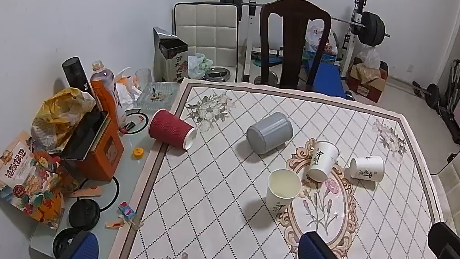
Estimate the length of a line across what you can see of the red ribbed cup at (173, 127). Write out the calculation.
Physical size ~ 7.2 cm
Endpoints: (165, 142), (179, 118)
Size in pixels = sqrt((179 - 165)**2 + (142 - 118)**2) = 28 px
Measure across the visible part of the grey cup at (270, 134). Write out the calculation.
Physical size ~ 7.6 cm
Endpoints: (262, 119), (276, 145)
Size in pixels = sqrt((276 - 262)**2 + (145 - 119)**2) = 30 px
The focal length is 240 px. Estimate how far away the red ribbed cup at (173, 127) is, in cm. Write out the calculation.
Distance from the camera = focal length * physical size / size in pixels = 240 * 7.2 / 28 = 61.7 cm
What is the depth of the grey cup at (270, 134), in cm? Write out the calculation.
Distance from the camera = focal length * physical size / size in pixels = 240 * 7.6 / 30 = 60.8 cm
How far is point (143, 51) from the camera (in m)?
1.087
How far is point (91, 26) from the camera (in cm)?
65.7
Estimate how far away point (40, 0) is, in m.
0.420
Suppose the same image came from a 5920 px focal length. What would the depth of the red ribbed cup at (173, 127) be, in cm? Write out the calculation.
Distance from the camera = focal length * physical size / size in pixels = 5920 * 7.2 / 28 = 1522.3 cm
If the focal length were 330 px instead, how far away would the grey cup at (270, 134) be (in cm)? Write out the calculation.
Distance from the camera = focal length * physical size / size in pixels = 330 * 7.6 / 30 = 83.6 cm
